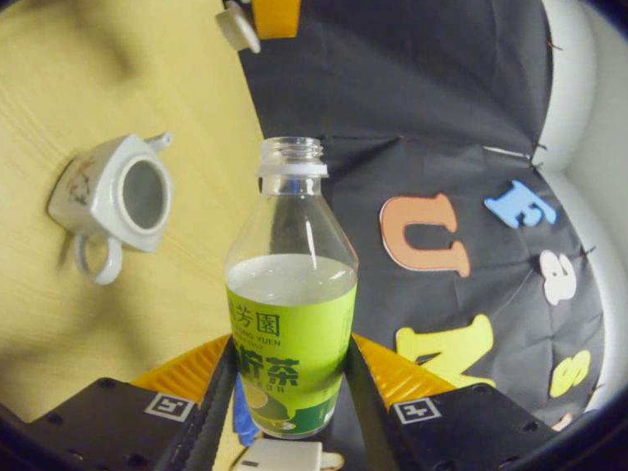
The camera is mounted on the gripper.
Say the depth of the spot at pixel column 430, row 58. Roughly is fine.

The estimated depth of the spot at pixel column 430, row 58 from the camera is 85 cm.

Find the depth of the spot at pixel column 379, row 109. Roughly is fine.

As far as I can tell, the spot at pixel column 379, row 109 is 87 cm from the camera.

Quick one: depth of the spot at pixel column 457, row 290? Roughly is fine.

From the viewpoint of this photo, the spot at pixel column 457, row 290 is 67 cm away.

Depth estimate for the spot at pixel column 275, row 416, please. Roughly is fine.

The spot at pixel column 275, row 416 sits 11 cm from the camera.

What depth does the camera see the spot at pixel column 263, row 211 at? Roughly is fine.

From where the picture was taken, the spot at pixel column 263, row 211 is about 11 cm away.

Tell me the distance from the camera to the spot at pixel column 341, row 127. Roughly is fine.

The camera sees the spot at pixel column 341, row 127 at a depth of 89 cm.

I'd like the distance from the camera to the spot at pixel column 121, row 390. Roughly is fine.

The distance between the camera and the spot at pixel column 121, row 390 comes out to 6 cm.

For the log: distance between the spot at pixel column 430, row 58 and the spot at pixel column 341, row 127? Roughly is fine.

The direct distance between the spot at pixel column 430, row 58 and the spot at pixel column 341, row 127 works out to 63 cm.

